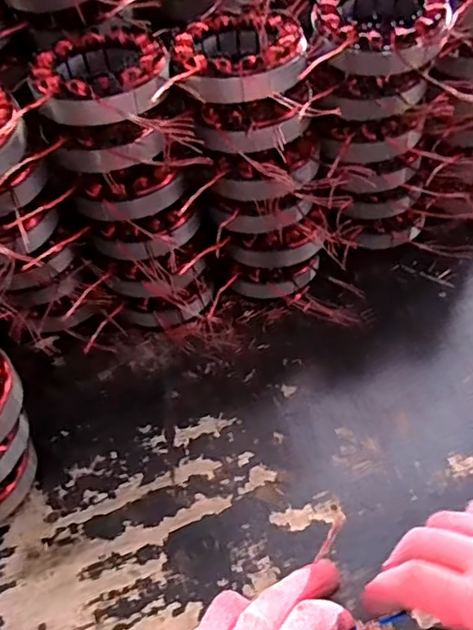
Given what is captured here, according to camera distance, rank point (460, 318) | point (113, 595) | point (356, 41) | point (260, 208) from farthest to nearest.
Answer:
point (460, 318) > point (260, 208) > point (356, 41) > point (113, 595)

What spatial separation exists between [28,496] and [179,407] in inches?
4.61

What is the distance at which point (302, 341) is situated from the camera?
1.477 feet

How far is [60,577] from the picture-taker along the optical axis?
0.34 metres

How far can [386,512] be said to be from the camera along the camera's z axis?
35.4 cm

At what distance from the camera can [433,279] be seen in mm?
484

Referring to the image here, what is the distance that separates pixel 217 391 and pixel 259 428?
0.146ft

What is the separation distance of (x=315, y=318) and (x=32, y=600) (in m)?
0.28

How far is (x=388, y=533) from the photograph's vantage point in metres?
0.35

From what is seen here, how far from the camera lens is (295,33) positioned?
37.5 centimetres

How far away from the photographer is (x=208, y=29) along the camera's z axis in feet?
1.31

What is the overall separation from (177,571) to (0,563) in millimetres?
111

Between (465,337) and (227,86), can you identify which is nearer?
(227,86)

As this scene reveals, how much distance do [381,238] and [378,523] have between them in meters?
0.24

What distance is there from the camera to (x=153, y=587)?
0.34 m

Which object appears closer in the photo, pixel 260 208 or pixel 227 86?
pixel 227 86

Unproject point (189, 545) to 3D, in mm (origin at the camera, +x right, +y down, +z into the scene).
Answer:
(-29, 144, 352)

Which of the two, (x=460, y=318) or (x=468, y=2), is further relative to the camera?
(x=460, y=318)

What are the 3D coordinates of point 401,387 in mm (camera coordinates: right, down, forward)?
(122, 54, 424)

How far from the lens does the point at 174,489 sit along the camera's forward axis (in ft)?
1.24

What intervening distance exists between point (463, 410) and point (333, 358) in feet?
0.33

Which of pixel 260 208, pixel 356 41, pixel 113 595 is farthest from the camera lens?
pixel 260 208

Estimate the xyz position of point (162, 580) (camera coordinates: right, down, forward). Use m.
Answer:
(-0.045, 0.159, 0.338)
